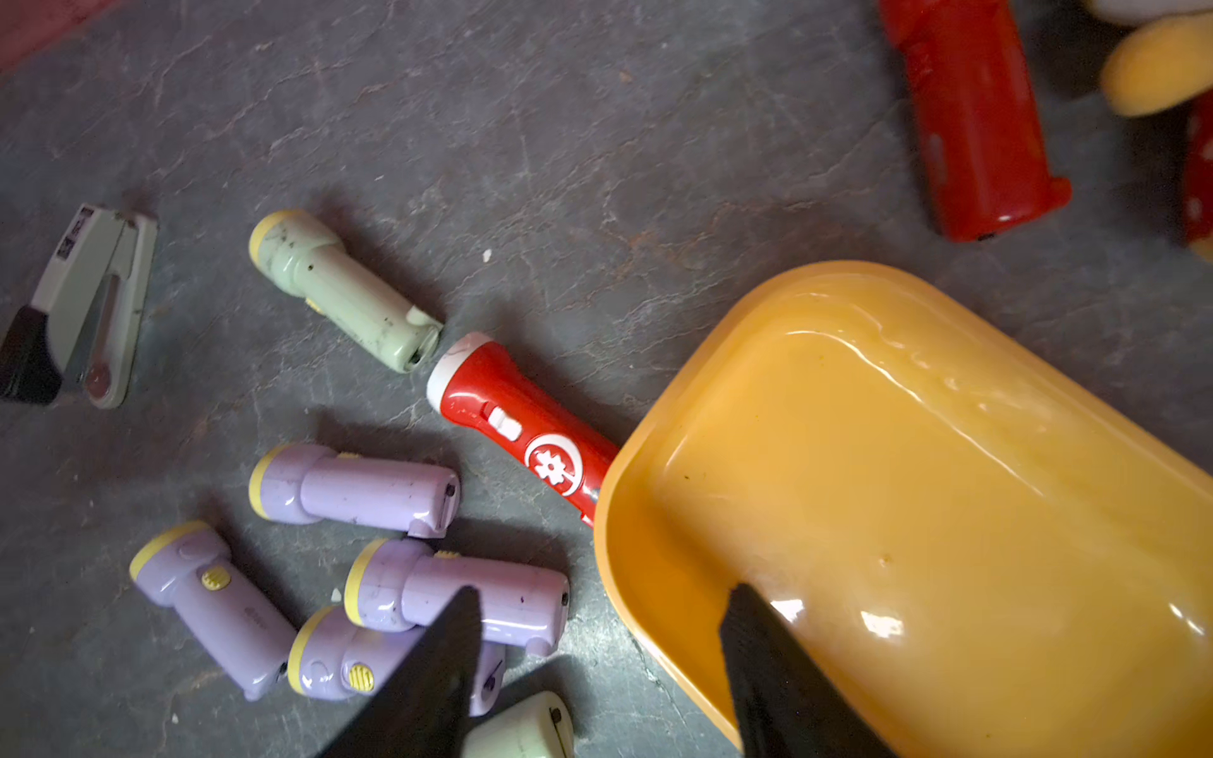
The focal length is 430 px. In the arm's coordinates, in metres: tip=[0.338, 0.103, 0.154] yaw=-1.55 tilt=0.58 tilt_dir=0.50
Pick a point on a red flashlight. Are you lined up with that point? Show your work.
Red flashlight: at (525, 427)
Going straight down, the gripper lands at: (677, 485)
Offset right in the picture: about -0.072 m
Offset up in the picture: about 0.030 m
Picture right, in the arm's axes = (cos(yaw), sin(yaw)) = (cos(-1.55), sin(-1.55)) = (0.021, -1.000)
Picture up, in the arm's axes = (-sin(yaw), cos(yaw)) = (1.000, 0.021)
Move = offset right * picture right + offset up * picture up = -0.072 * (0.021, -1.000) + 0.030 * (1.000, 0.021) = (0.028, 0.073) m
Goal = tip + move = (0.338, 0.103) + (0.028, 0.073) = (0.366, 0.176) m
Distance to move = sqrt(0.028^2 + 0.073^2) = 0.078 m
Lined up (within 0.02 m)? 0.078 >= 0.02, so no
